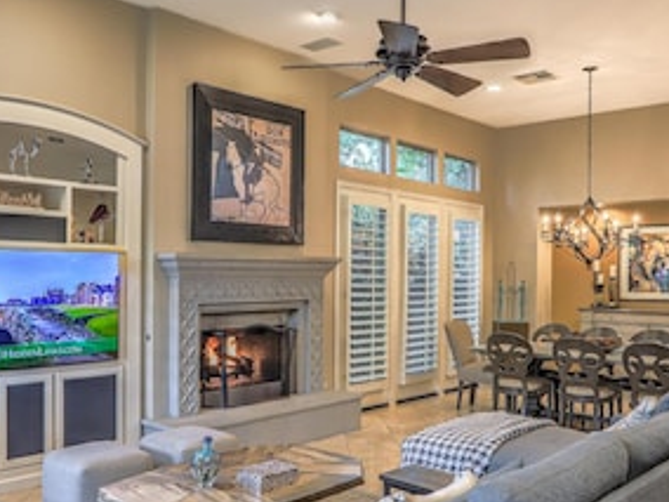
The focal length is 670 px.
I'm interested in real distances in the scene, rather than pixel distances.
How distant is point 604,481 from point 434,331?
20.3ft

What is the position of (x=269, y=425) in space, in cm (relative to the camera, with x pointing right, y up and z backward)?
(-57, -151, -574)

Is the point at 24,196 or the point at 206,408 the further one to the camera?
the point at 206,408

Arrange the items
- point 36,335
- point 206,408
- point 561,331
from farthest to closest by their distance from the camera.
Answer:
point 561,331
point 206,408
point 36,335

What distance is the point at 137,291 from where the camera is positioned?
17.8 feet

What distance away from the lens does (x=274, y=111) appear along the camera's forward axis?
252 inches

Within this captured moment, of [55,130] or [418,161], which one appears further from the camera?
[418,161]

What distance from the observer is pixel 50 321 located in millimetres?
4863

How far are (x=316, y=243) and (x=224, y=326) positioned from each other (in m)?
1.45

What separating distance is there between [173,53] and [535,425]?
160 inches

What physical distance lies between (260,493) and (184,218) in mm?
3092

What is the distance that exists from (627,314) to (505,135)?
295cm

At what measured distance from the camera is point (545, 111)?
8.83 meters

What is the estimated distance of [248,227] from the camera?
616cm

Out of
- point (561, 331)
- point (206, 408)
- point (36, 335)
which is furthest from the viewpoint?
point (561, 331)

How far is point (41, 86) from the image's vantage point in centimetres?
490

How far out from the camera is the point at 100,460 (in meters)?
3.70

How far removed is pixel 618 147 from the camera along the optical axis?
28.4 feet

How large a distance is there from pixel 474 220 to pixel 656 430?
6.59m

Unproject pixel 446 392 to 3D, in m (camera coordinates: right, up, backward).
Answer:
(1.42, -1.82, -8.64)

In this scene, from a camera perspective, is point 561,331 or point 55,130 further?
point 561,331

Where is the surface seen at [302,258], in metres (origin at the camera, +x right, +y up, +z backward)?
(-0.32, -0.08, -6.59)

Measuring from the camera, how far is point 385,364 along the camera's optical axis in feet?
25.6
